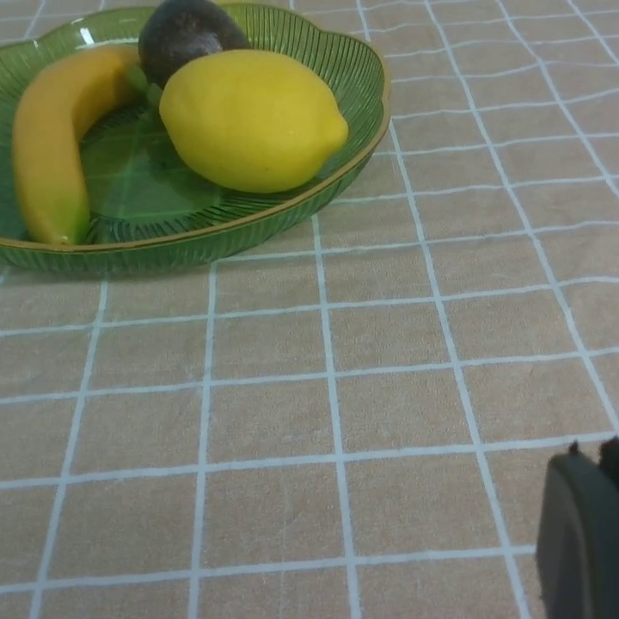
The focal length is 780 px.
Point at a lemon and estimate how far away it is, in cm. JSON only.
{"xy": [248, 106], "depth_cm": 34.9}
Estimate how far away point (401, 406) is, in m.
0.28
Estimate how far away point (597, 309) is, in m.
0.31
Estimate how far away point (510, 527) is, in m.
0.25
